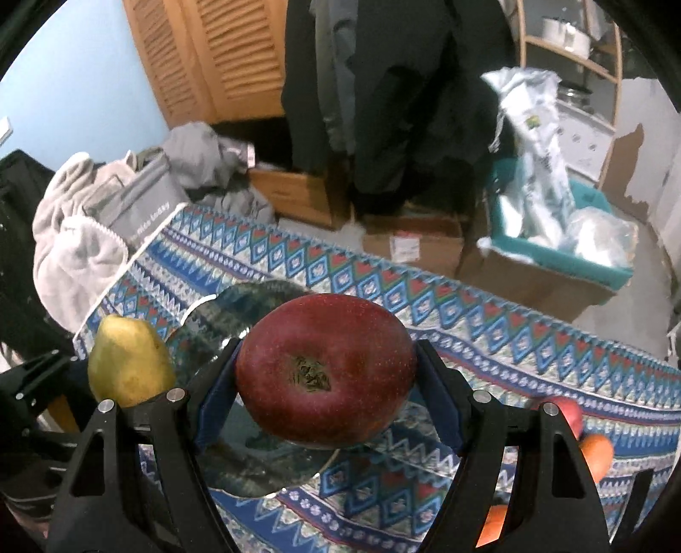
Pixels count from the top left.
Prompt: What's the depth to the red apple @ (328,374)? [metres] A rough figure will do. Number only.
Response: 0.08

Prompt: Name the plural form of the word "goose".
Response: Geese

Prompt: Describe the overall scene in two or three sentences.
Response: A black gripper holds a dark red, round fruit above a table covered with a blue patterned cloth, with a dark glassy plate beneath it and other fruit nearby. Behind the table are a wooden louvered door, dark hanging clothes, a cardboard box and a teal bin containing plastic bags. Grey and light-coloured fabric is piled at the left.

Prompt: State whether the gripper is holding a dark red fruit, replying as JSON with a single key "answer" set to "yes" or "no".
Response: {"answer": "yes"}

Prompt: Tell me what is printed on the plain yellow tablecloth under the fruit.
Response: The cloth isn't plain yellow; it is mostly blue with a geometric pattern of diamonds and zigzags.

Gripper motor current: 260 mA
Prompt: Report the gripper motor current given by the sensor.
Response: 260 mA

